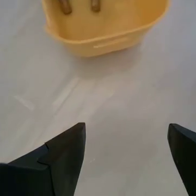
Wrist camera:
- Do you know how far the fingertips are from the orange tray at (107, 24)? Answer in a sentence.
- The orange tray at (107, 24) sits 13.2 cm from the gripper's fingertips.
